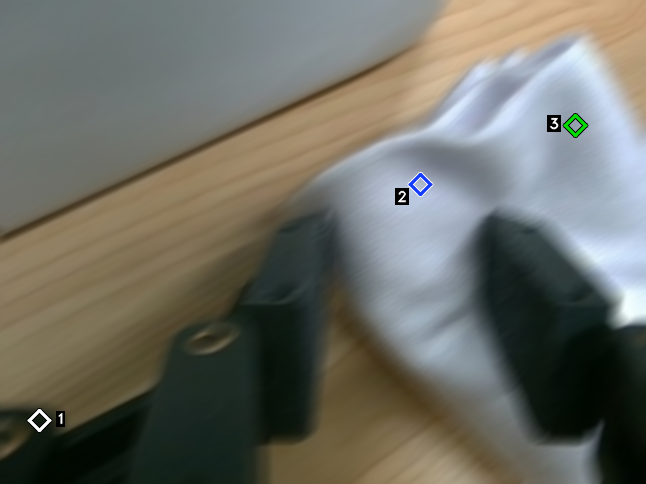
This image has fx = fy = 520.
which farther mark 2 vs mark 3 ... mark 3
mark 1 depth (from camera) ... 63 mm
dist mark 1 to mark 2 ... 86 mm
